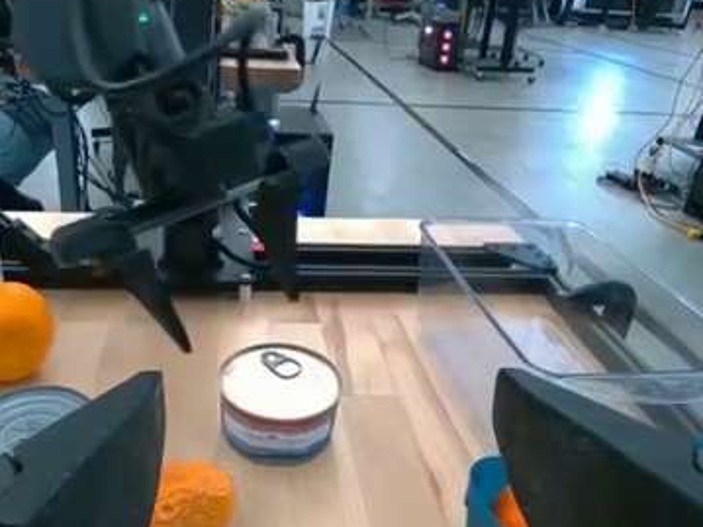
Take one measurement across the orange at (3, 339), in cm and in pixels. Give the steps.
Actual size ≈ 7.3 cm
Endpoints: (3, 283), (3, 381)
Apparent size = 381 − 283 = 98 px
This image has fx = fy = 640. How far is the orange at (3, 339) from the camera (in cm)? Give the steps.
Depth = focal length × actual size ÷ apparent size = 640 × 7.3 ÷ 98 = 47.7 cm
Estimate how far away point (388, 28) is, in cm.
663.1
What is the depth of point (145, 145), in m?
0.36
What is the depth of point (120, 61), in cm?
31.6
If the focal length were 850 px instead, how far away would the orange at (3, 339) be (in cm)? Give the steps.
Depth = focal length × actual size ÷ apparent size = 850 × 7.3 ÷ 98 = 63.3 cm
